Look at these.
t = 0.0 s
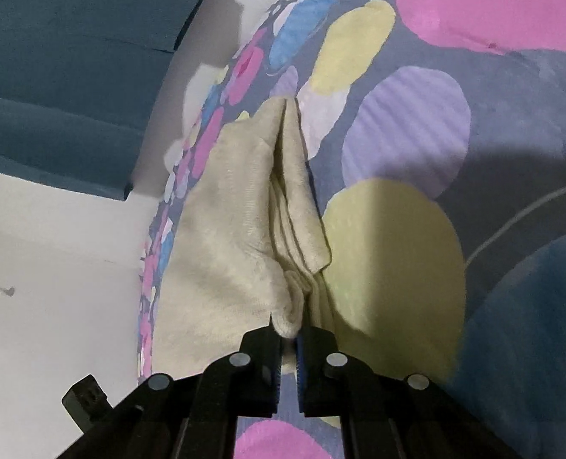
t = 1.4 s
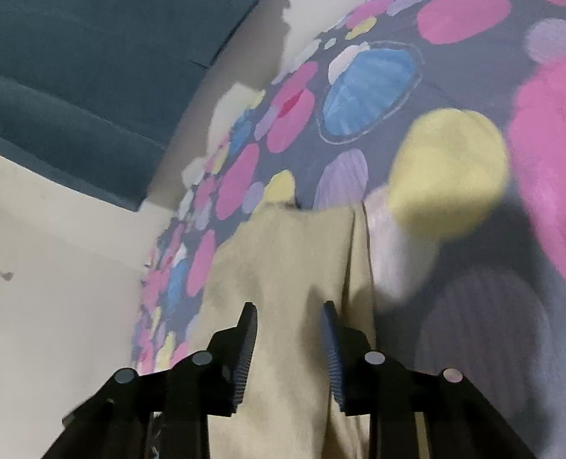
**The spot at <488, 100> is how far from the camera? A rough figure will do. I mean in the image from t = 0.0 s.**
63 mm.

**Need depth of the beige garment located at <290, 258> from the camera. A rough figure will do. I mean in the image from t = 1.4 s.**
210 mm.

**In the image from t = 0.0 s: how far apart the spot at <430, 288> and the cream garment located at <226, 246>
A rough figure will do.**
121 mm.

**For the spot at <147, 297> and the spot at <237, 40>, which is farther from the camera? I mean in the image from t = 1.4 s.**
The spot at <147, 297>.

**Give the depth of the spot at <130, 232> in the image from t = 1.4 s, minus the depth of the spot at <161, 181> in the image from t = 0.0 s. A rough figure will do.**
141 mm.

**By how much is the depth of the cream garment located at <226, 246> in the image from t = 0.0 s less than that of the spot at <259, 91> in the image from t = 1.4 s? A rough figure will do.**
461 mm.

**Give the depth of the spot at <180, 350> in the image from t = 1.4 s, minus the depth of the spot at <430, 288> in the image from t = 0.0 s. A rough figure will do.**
342 mm.

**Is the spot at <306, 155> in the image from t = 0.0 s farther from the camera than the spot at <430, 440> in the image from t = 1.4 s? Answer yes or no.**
Yes.

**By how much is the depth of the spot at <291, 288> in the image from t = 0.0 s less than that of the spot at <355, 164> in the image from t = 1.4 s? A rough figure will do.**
111 mm.

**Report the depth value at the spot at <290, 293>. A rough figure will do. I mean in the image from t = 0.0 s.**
109 mm.

